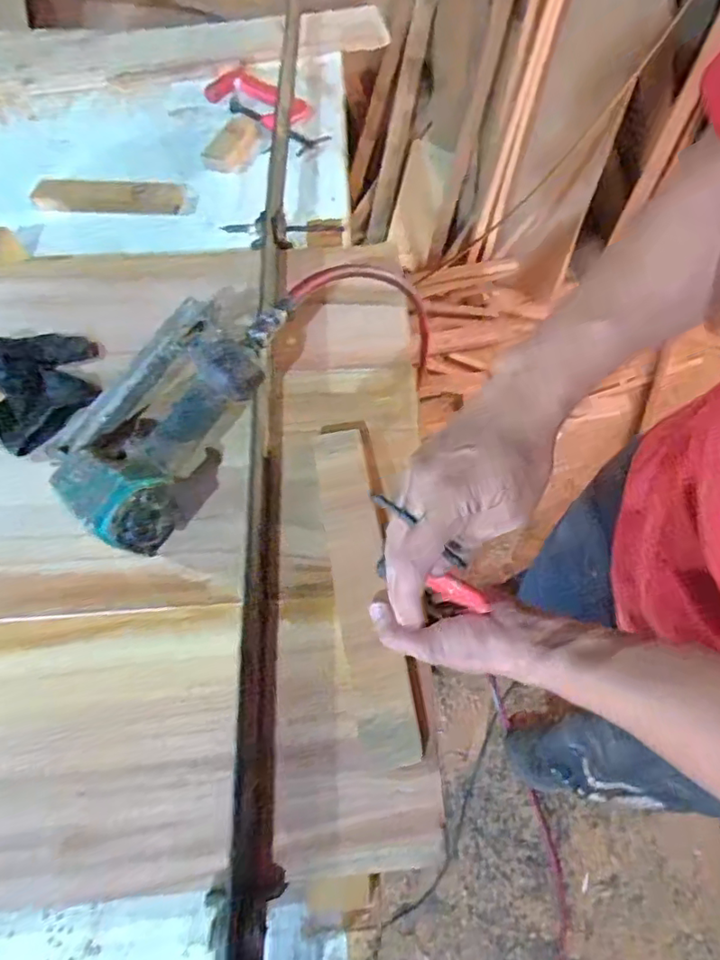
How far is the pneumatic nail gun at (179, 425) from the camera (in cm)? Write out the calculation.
Opposite edges: (286, 306), (79, 521)
Physical size ≈ 27.3 cm
Size in pixels = sqrt((286 - 79)^2 + (521 - 306)^2) = 298 px
Focal length ≈ 570 px
Distance from the camera = focal length * physical size / size in pixels = 570 * 27.3 / 298 = 52.2 cm
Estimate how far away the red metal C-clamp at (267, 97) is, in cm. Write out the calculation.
Opposite edges: (218, 75), (328, 140)
Physical size ≈ 20.5 cm
Size in pixels = sqrt((328 - 218)^2 + (140 - 75)^2) = 128 px
Distance from the camera = focal length * physical size / size in pixels = 570 * 20.5 / 128 = 91.3 cm
